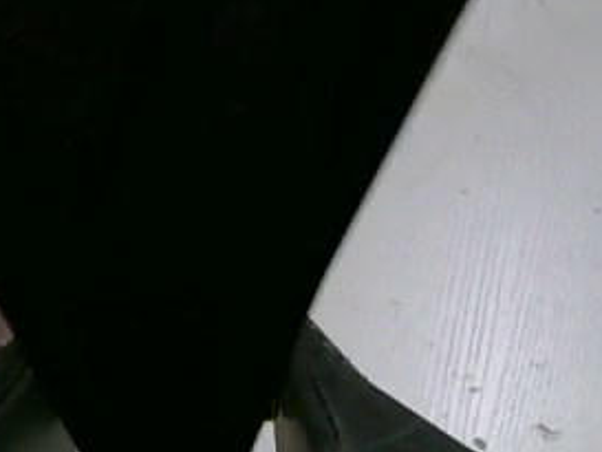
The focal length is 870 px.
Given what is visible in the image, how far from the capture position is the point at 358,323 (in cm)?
42.4

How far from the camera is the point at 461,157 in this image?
45.7 cm

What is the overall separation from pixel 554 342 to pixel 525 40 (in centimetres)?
17.9

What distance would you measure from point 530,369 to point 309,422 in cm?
31.0

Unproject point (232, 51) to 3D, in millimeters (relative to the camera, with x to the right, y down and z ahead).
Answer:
(-6, -15, 73)

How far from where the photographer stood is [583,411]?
1.215 feet

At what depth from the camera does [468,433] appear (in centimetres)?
38.0

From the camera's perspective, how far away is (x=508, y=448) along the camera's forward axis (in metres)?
0.371

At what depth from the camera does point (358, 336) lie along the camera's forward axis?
1.379 ft

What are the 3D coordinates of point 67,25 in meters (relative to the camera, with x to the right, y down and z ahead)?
(-0.019, -0.017, 0.070)

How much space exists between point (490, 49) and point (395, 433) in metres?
0.424

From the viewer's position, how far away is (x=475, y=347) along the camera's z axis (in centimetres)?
40.0

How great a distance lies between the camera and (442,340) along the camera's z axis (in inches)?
15.99

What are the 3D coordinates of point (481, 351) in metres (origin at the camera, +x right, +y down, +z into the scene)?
(0.080, 0.056, 0.397)

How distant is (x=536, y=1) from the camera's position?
49.5cm

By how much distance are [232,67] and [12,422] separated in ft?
0.159
